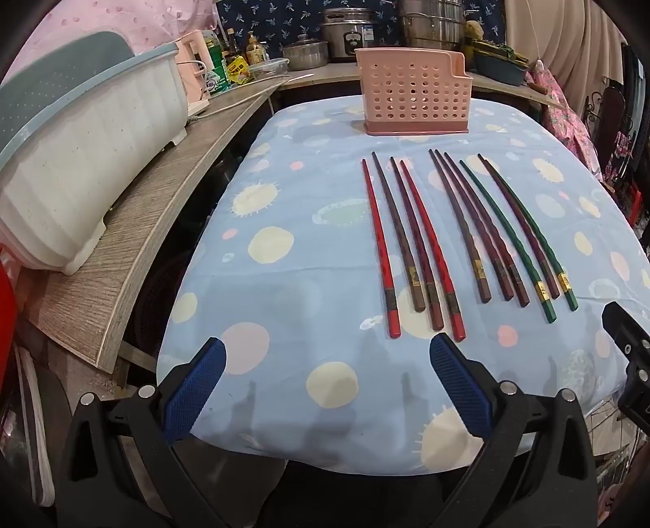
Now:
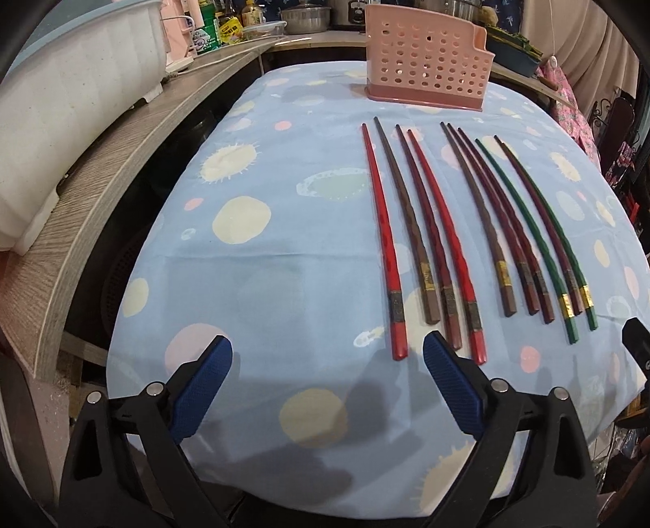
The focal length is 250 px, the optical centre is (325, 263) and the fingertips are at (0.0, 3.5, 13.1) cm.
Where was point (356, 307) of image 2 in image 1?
[361, 302]
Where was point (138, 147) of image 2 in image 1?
[180, 187]
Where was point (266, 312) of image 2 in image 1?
[294, 310]
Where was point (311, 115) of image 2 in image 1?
[319, 155]
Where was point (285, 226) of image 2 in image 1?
[305, 248]
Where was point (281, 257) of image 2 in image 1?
[303, 270]
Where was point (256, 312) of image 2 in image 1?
[286, 311]
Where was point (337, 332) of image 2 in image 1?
[347, 321]
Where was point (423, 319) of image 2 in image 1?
[412, 308]
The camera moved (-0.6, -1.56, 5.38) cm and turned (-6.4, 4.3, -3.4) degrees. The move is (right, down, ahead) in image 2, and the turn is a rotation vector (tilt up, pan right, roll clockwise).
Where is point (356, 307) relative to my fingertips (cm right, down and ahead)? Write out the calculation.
Match in image 1: (361, 302)
Lens distortion: small
With the camera's turn undone = (361, 302) rotated by (6.4, -4.3, 3.4) degrees = (340, 275)
Shift in y = 275 − 307 = -32 px
Pixels from centre = 275 − 263 = 12 px
Depth = (focal length × move down − pixels from centre × move ahead) ÷ shift = (250 × (-1.56) − 12 × 5.38) ÷ (-32) = (-390 − 64.56) ÷ (-32) = -454.56 ÷ (-32) = 14.2 cm
Right of the camera = (x − centre x) × depth ÷ focal length = (356 − 325) × 14.2 ÷ 250 = 1.8 cm
Down from the camera = (y − centre y) × depth ÷ focal length = (307 − 263) × 14.2 ÷ 250 = 2.5 cm
From the fingertips = (right, down, depth) − fingertips = (1.8, 2.5, 14.2) − (0.0, 3.5, 13.1) = (1.8, -1.0, 1.1) cm
Would closing now pinch that exact spot? maybe
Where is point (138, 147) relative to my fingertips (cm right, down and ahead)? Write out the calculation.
Match in image 1: (180, 187)
Lens distortion: too large to triangulate
Depth ≈ 15.8 cm
Right of the camera ≈ -16.7 cm
Down from the camera ≈ -10.4 cm
From the fingertips = (right, down, depth) − fingertips = (-16.7, -10.4, 15.8) − (0.0, 3.5, 13.1) = (-16.7, -13.9, 2.7) cm
Would closing now pinch that exact spot? no
